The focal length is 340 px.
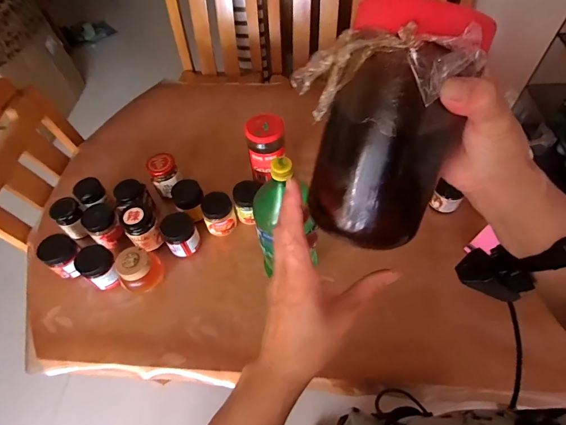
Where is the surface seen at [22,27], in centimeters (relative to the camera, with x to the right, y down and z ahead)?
(-133.6, -94.8, 176.1)

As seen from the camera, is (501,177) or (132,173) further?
(132,173)

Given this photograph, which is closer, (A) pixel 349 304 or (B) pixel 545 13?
(A) pixel 349 304

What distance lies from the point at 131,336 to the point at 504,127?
0.68 meters

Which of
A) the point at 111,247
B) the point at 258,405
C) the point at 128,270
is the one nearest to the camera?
the point at 258,405

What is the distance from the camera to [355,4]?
1.38m

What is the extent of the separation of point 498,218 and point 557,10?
4.452ft

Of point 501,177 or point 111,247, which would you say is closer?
point 501,177

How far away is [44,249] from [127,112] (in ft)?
1.80

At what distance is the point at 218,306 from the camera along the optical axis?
2.248ft

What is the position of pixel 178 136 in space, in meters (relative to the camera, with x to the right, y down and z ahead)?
(-0.293, -0.215, 0.968)

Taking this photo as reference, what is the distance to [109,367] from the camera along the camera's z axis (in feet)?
2.07

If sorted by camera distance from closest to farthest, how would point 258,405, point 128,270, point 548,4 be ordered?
1. point 258,405
2. point 128,270
3. point 548,4

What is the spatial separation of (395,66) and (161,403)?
148.8 centimetres

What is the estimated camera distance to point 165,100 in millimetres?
1054

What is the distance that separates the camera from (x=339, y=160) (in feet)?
0.85

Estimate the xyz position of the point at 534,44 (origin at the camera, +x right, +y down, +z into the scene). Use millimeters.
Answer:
(971, -646, 1327)

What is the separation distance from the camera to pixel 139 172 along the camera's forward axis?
913 mm

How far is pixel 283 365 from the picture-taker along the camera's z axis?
0.854 ft

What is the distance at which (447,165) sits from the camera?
0.928 feet

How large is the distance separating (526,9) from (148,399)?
208.9 cm

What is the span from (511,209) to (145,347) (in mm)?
627

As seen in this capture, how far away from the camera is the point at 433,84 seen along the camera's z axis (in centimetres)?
20.9
